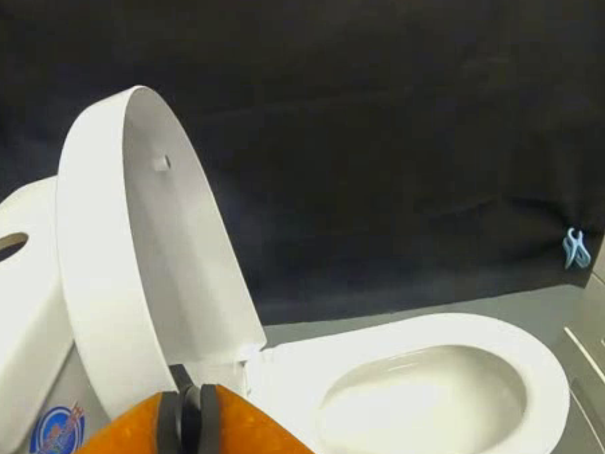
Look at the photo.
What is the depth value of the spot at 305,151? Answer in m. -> about 1.041 m
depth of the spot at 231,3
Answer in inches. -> about 31.8 in
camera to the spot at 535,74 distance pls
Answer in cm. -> about 101.6 cm
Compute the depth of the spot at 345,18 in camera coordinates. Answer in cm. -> about 86.9 cm
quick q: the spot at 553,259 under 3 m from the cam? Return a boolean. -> true
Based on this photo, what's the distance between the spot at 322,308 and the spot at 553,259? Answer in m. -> about 0.856 m
